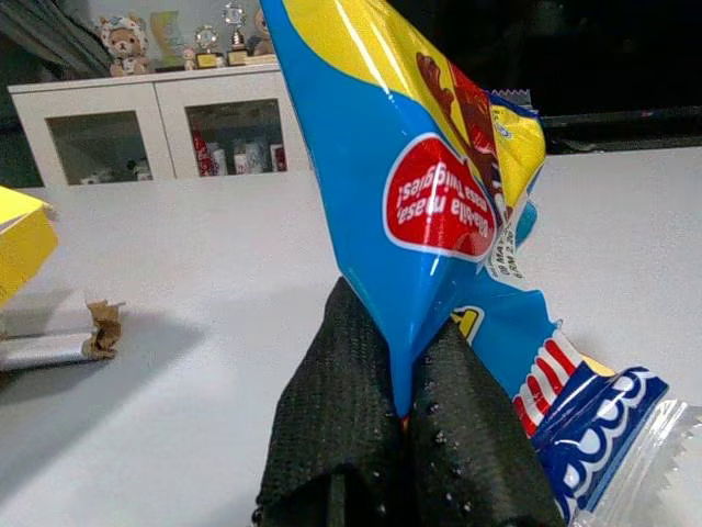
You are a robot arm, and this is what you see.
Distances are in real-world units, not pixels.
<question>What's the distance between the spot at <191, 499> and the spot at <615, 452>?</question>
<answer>15.6 centimetres</answer>
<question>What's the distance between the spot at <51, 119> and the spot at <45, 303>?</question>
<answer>112.2 centimetres</answer>
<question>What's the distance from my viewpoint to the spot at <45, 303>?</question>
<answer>27.1 centimetres</answer>
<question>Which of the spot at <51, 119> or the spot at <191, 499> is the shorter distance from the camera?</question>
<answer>The spot at <191, 499></answer>
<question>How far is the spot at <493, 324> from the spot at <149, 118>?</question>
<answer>120.7 centimetres</answer>
